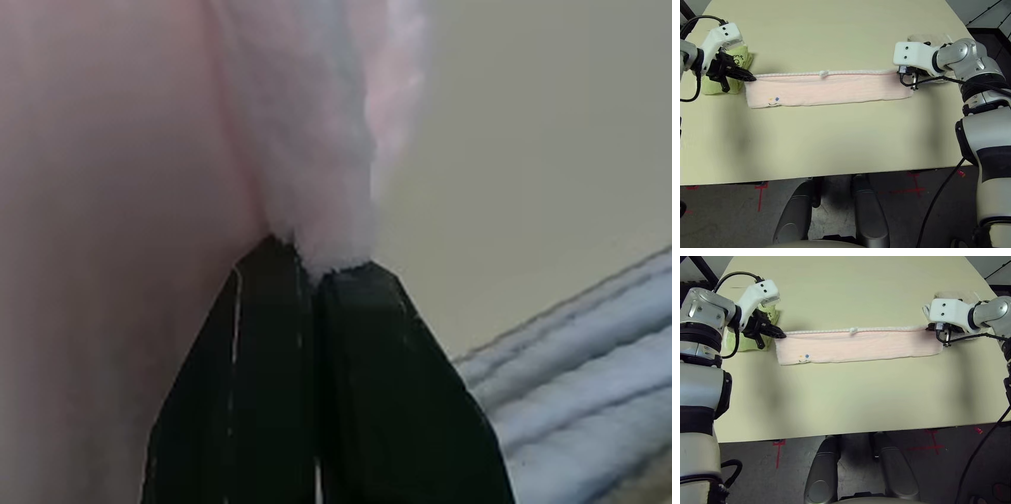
(1) What's the z-distance of point (258,94) from the camera (m)? Roughly is fine.
Solution: About 0.13 m
(2) What's the z-distance of point (480,160) from the camera (m)? Roughly is fine.
Solution: About 0.19 m
(3) What's the z-distance of point (391,72) from the camera (m)? Roughly is fine.
Solution: About 0.15 m
(4) What's the z-distance of point (516,260) from the camera (m)? Roughly is fine.
Solution: About 0.20 m
(5) What's the z-distance of point (392,34) from the camera (m)? Roughly is fine.
Solution: About 0.15 m
(6) What's the z-distance of point (246,55) from the camera (m)? Roughly is fine.
Solution: About 0.13 m
(7) Can you tell if point (5,384) is more than 0.082 m away from the camera? Yes or no?
Solution: Yes
